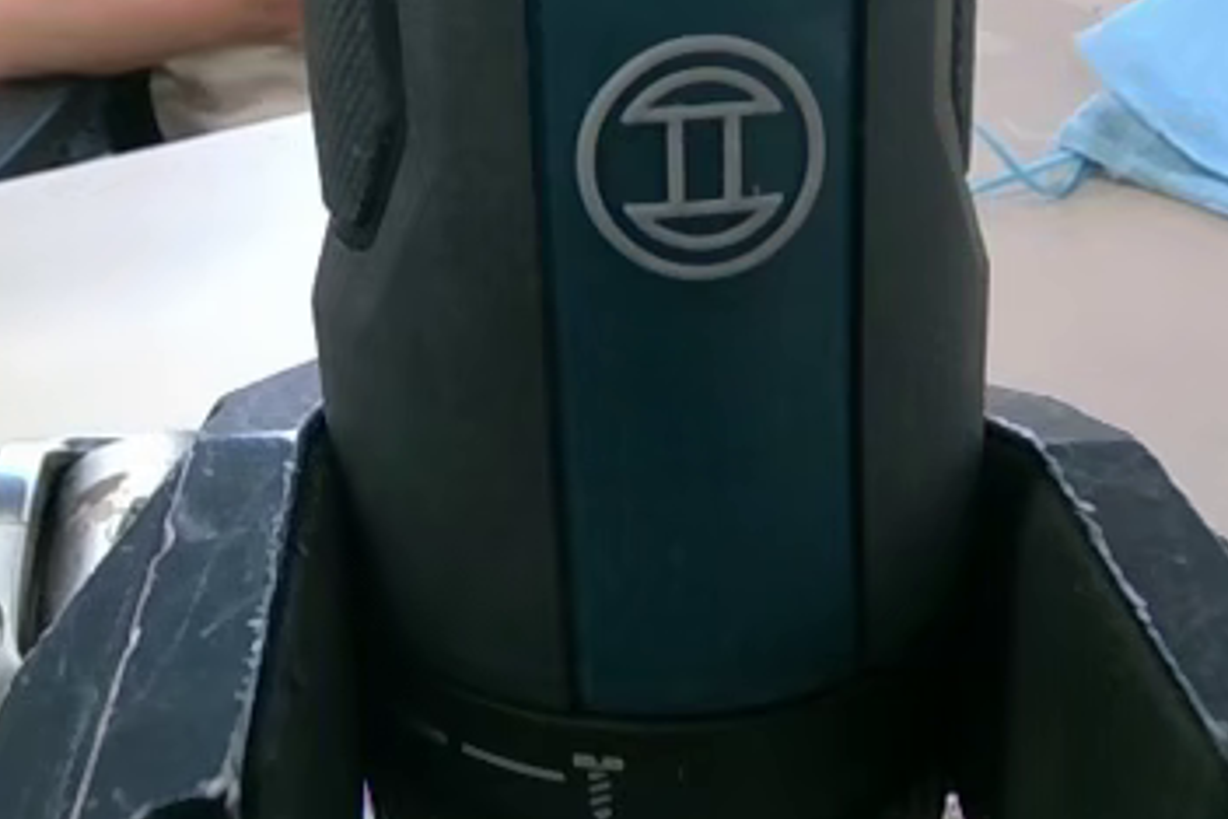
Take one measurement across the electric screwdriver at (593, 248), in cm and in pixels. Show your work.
Real span ~ 3.4 cm
Endpoints: (327, 248), (981, 248)
Span in pixels = 981 - 327 = 654 px
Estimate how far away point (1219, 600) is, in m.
0.064
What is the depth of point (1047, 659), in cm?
7.1
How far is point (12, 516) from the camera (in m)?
0.247
